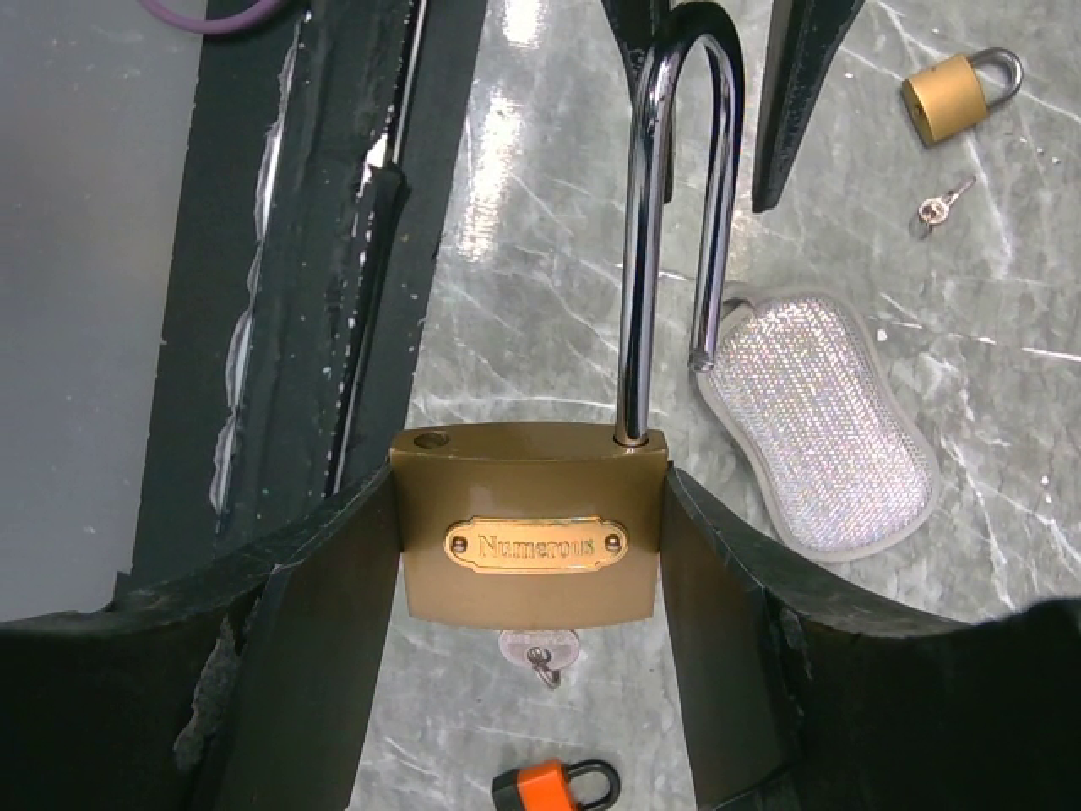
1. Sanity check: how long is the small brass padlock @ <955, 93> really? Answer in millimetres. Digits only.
62
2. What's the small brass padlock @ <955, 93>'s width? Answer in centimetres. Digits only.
3.6
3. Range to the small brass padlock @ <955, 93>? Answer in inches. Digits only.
13.5
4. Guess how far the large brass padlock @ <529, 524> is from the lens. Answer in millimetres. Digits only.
137
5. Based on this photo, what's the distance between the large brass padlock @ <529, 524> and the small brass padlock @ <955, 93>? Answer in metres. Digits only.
0.350
